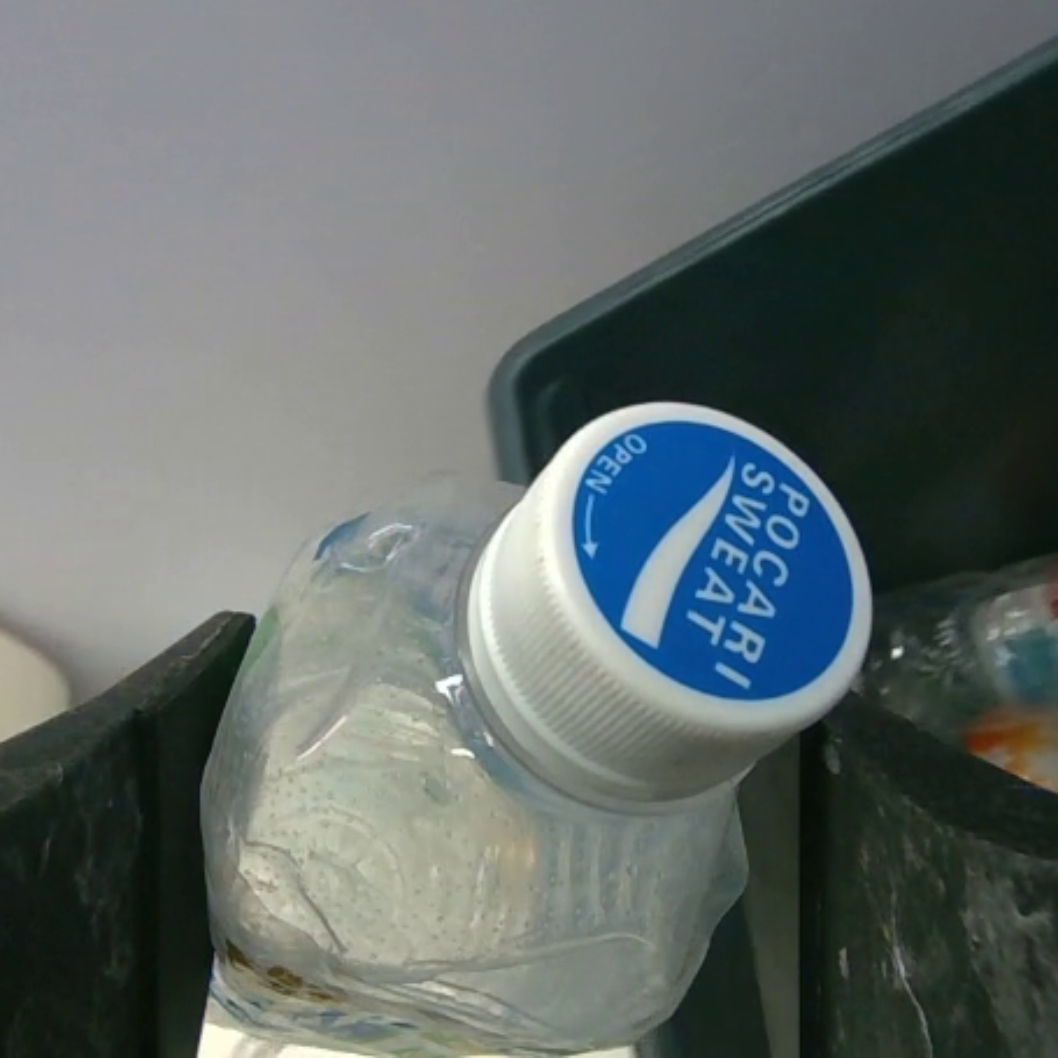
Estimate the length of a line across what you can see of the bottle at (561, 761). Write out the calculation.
Physical size ≈ 6.3 cm
Edges: (273, 607), (745, 859)
Apparent size = √((745 - 273)² + (859 - 607)²) = 535 px
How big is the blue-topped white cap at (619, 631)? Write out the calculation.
Physical size ≈ 3.9 cm
Edges: (494, 724), (822, 483)
Apparent size = √((822 - 494)² + (724 - 483)²) = 407 px
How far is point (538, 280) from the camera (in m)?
0.493
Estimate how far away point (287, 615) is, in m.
0.121
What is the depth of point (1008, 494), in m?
0.432
